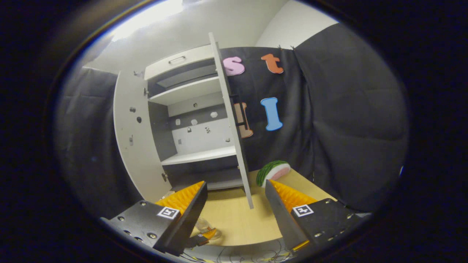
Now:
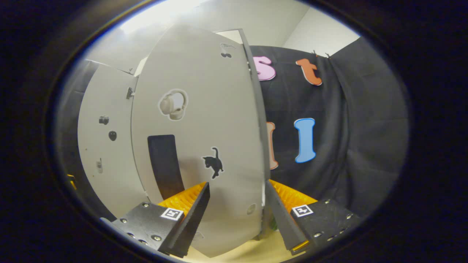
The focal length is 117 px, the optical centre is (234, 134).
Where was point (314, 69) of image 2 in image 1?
[277, 61]
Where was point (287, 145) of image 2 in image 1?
[258, 118]
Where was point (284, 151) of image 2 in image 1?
[256, 122]
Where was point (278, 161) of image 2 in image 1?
[252, 130]
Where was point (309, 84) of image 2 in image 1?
[271, 73]
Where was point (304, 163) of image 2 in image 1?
[274, 131]
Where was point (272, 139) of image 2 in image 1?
[246, 114]
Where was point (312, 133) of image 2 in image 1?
[276, 108]
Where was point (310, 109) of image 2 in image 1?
[273, 91]
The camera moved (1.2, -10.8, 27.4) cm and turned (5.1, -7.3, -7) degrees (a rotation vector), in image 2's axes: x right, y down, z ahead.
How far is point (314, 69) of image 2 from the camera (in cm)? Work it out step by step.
Match in image 1: (277, 61)
Lens distortion: too large to triangulate
Estimated depth: about 61.2 cm
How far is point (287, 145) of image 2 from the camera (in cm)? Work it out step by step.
Match in image 1: (258, 118)
Lens distortion: too large to triangulate
Estimated depth: about 62.8 cm
